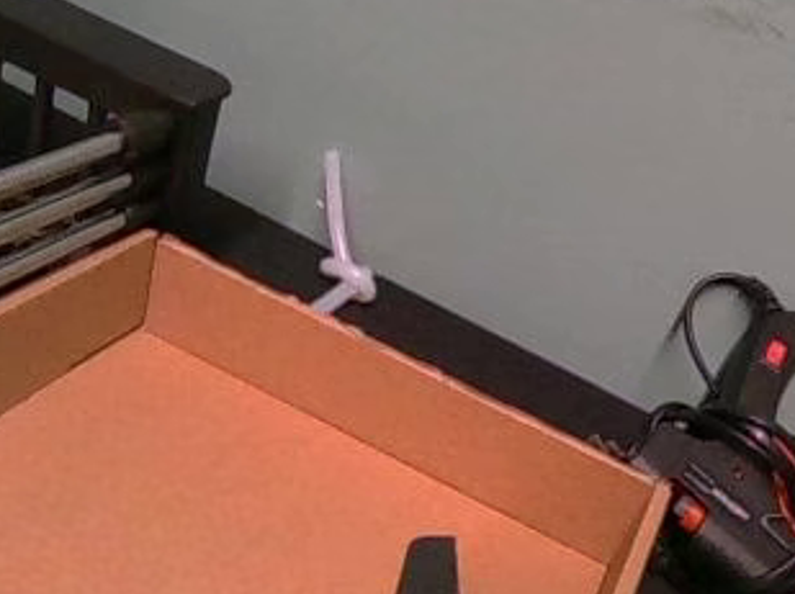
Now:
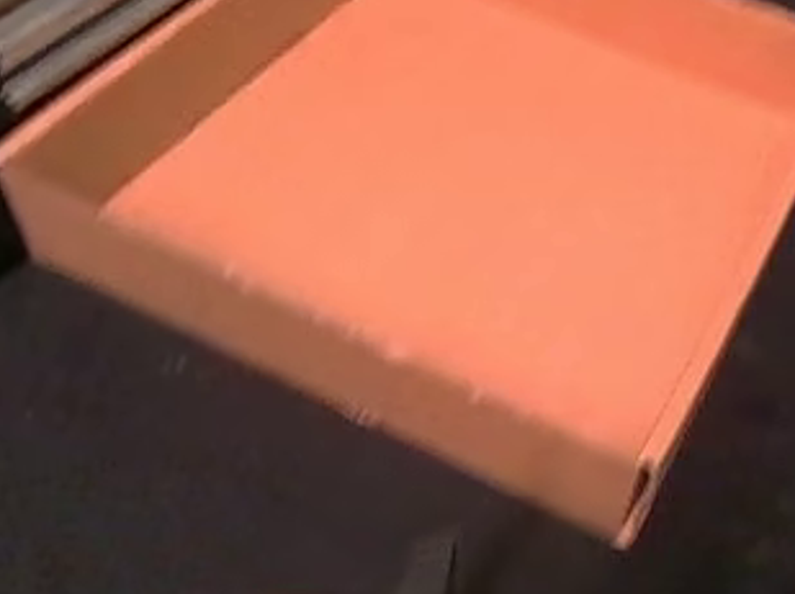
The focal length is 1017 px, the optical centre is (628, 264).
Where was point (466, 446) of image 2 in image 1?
out of view
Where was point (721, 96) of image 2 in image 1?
[505, 524]
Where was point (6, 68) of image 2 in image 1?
out of view
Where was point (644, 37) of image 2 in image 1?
[423, 448]
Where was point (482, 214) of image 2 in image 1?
out of view
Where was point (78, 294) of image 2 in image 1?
out of view
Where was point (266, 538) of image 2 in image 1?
out of view
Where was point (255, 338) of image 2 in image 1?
out of view
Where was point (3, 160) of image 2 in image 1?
out of view
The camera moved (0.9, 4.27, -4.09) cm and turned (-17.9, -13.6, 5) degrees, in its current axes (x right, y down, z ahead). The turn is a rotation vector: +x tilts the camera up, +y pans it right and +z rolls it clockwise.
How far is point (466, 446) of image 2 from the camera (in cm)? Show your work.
Match in image 1: out of view, so can't triangulate
Estimated depth: about 26.1 cm
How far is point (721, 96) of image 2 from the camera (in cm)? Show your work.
Match in image 1: (505, 524)
Lens distortion: small
Corrected for the turn = (505, 524) rotated by (17.9, 13.6, -5) degrees = (758, 199)
Parallax in y = 199 - 96 = 103 px
Pixels from centre = 199 - 264 = -65 px
Depth = (focal length * move down - pixels from centre * move ahead) / parallax = (1017 * 4.27 - (-65) * (-4.09)) / 103 = (4342.59 - 265.85) / 103 = 4076.74 / 103 = 39.6 cm
